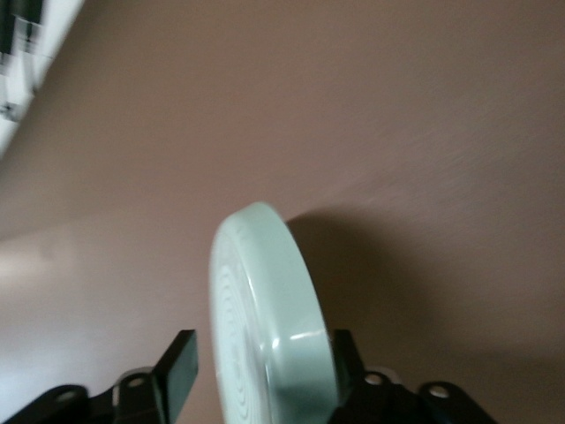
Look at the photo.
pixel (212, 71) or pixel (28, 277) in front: pixel (212, 71)
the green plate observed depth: 0.143 m
